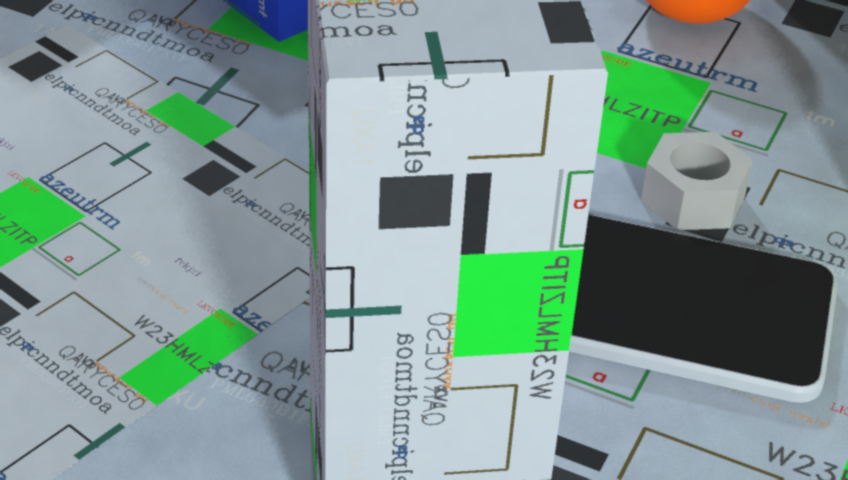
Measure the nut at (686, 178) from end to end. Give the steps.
True size ≈ 4.1 cm
Endpoints: (646, 169), (745, 191)
Size in the image = √((745 − 646)² + (191 − 169)²) = 101 px
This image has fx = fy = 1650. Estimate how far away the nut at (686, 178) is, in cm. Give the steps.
Depth = focal length × true size / size in the image = 1650 × 4.1 / 101 = 67.0 cm
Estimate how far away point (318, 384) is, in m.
0.518
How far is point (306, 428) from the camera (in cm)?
58.4
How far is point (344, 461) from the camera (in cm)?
50.1
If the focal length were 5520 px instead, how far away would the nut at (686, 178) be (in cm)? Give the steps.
Depth = focal length × true size / size in the image = 5520 × 4.1 / 101 = 224.1 cm
